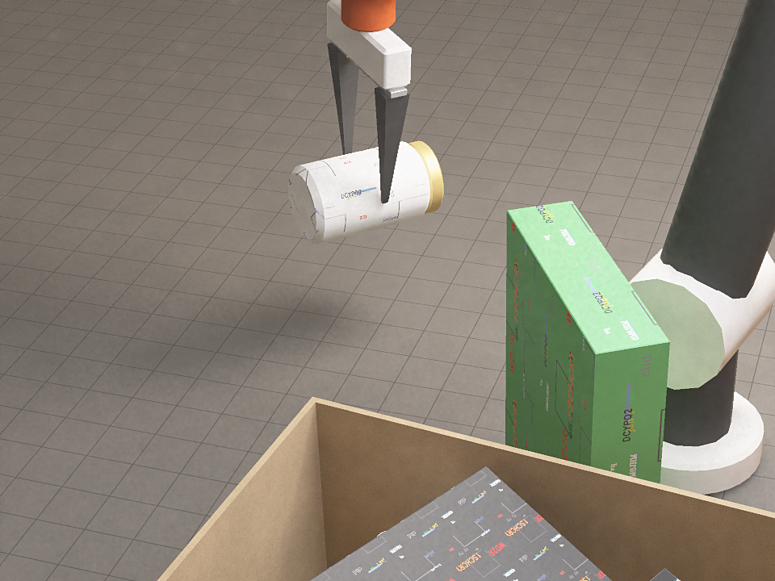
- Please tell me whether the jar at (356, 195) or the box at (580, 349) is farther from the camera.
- The jar.
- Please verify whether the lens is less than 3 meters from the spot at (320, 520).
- Yes.
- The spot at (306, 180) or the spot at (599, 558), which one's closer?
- The spot at (599, 558).
